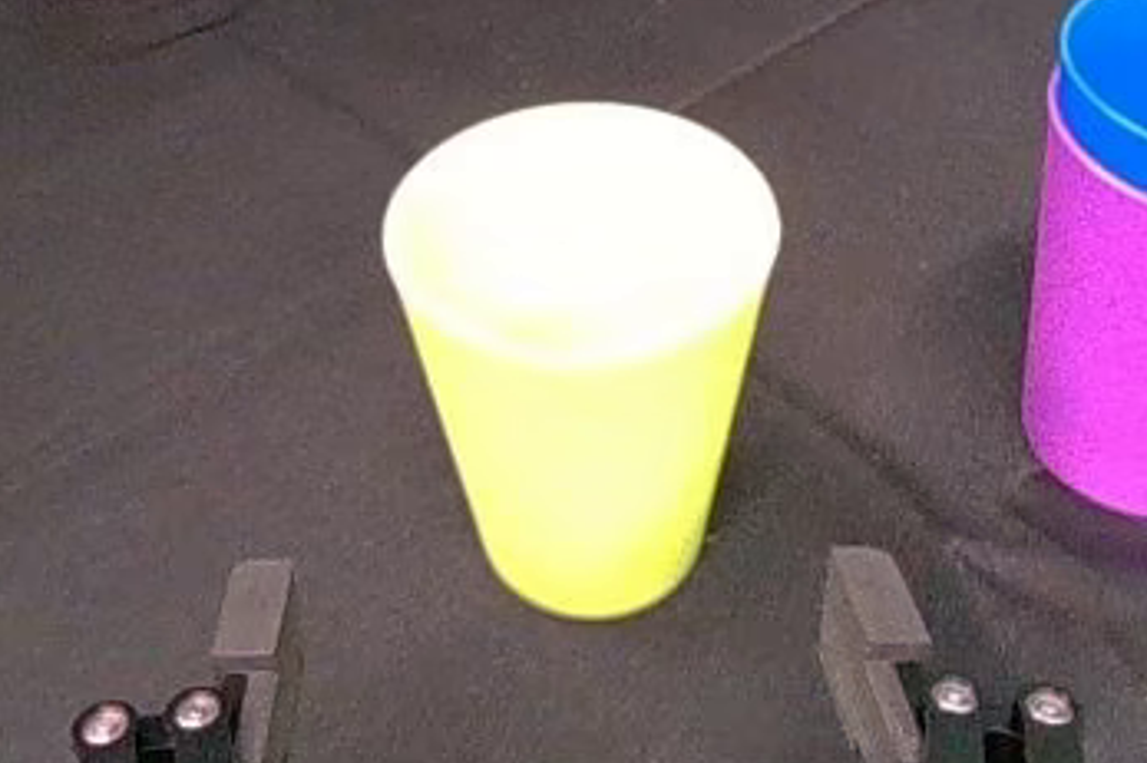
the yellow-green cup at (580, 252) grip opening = 5.5 centimetres
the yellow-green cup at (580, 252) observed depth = 24.1 centimetres
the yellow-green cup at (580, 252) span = 9.0 centimetres
